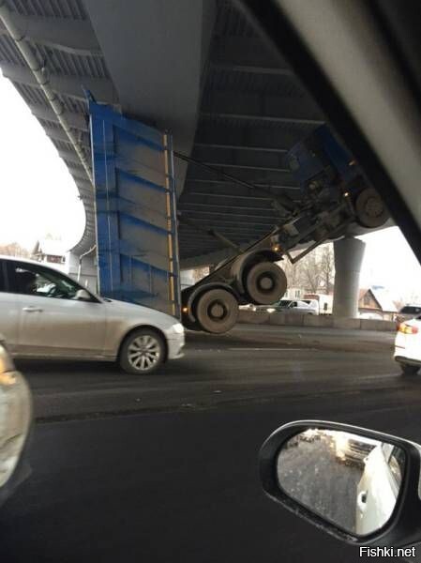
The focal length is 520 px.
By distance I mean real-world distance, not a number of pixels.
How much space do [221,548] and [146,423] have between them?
2.67m

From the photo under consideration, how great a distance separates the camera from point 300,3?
123 centimetres

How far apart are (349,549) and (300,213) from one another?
1134cm

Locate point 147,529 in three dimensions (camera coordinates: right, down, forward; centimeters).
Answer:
(-38, 150, 316)

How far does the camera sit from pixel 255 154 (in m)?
16.5

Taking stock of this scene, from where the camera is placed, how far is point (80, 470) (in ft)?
13.3

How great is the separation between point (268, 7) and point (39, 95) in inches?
616

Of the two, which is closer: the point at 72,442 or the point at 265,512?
the point at 265,512

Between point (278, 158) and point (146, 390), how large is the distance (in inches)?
442

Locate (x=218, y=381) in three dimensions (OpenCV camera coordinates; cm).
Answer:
(12, 160, 834)

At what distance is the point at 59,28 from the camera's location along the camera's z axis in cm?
1023

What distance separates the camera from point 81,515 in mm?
3301

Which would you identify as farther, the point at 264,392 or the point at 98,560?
the point at 264,392

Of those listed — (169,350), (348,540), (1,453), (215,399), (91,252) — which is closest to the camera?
(348,540)

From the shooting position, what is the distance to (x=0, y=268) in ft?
24.4

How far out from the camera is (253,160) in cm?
1653

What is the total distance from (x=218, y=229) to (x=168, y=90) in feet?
63.7

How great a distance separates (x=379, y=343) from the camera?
59.0 feet

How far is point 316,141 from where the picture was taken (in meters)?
13.1

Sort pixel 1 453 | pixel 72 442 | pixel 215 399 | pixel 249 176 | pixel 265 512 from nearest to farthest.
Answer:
pixel 1 453 → pixel 265 512 → pixel 72 442 → pixel 215 399 → pixel 249 176

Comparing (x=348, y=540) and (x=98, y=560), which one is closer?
(x=348, y=540)

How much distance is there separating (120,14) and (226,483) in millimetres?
6737

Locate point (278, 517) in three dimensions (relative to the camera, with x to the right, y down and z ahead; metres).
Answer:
(0.46, 1.57, 3.48)
